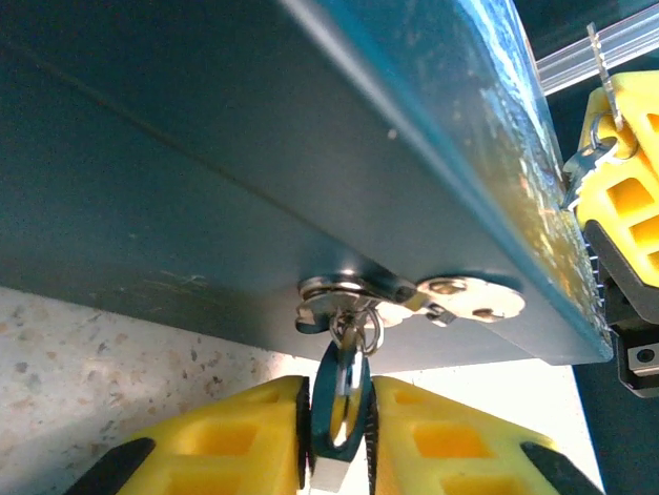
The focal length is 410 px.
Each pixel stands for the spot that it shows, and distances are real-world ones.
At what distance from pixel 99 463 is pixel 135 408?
2.4cm

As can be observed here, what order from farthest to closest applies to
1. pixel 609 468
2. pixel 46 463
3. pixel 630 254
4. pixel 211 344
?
pixel 609 468 → pixel 630 254 → pixel 211 344 → pixel 46 463

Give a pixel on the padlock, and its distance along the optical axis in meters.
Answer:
[341, 400], 0.073 meters

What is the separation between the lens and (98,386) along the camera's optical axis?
0.247 ft

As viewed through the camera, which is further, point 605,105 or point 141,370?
point 605,105

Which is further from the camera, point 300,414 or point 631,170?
point 631,170

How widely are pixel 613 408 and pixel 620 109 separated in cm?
51.9

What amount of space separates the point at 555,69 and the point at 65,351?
2.261 ft

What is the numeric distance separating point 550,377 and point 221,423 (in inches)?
15.19

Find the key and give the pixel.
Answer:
(595, 54)

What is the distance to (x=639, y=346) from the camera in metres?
0.153

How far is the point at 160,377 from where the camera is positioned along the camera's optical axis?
0.085m

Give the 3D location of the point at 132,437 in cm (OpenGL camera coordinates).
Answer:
(-3.1, -3.0, -6.3)

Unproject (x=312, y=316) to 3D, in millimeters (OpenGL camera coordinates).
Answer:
(-3, -13, -76)

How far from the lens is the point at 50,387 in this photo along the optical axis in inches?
2.73

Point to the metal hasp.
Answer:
(467, 300)

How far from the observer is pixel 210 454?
6.7cm

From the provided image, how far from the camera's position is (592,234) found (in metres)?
0.128

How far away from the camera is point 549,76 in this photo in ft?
1.932

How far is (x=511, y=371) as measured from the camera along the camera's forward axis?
28.2 cm
